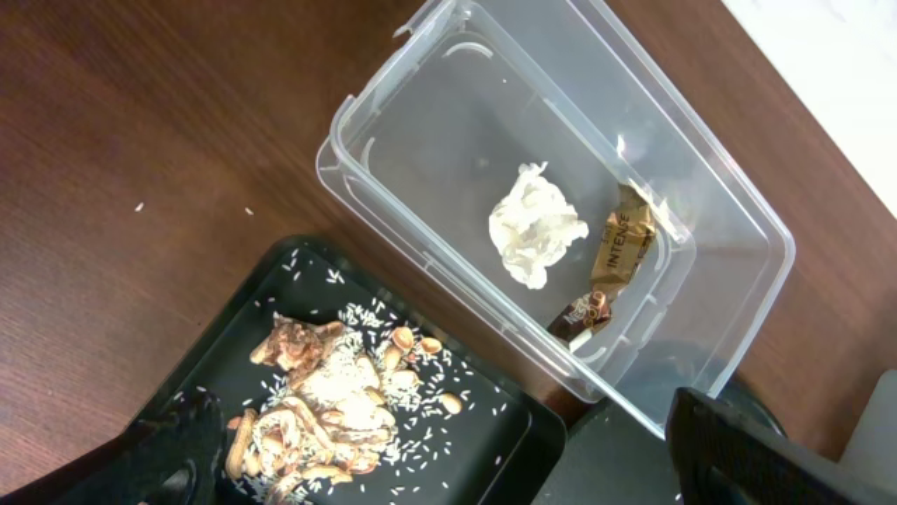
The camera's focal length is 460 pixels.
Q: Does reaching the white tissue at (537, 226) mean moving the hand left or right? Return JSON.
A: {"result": "right"}
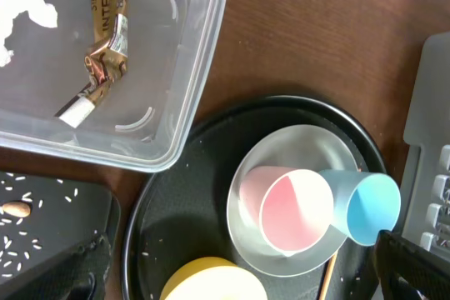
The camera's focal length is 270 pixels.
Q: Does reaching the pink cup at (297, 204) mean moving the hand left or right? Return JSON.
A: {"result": "right"}
